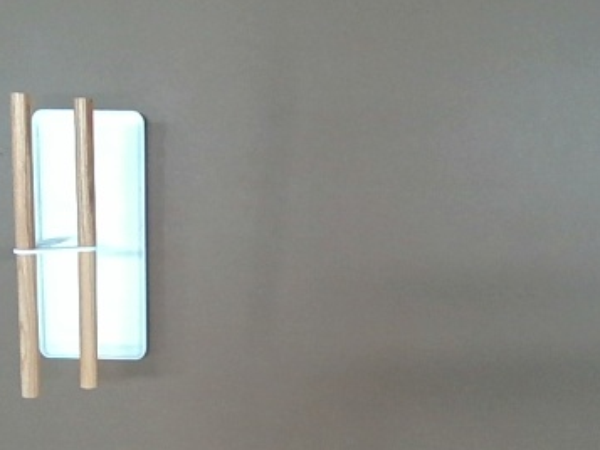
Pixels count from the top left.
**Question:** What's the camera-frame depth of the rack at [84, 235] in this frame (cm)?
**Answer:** Around 55.4 cm.

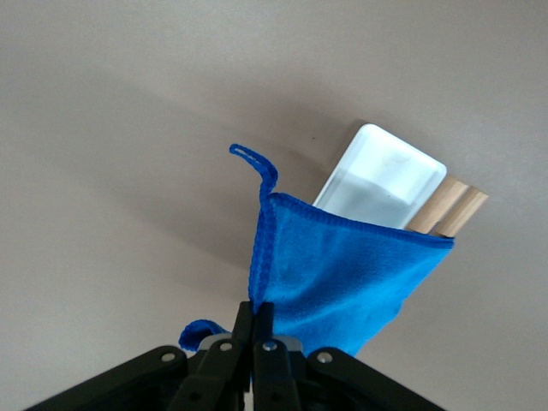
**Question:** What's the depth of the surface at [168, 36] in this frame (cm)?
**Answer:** Around 30.4 cm.

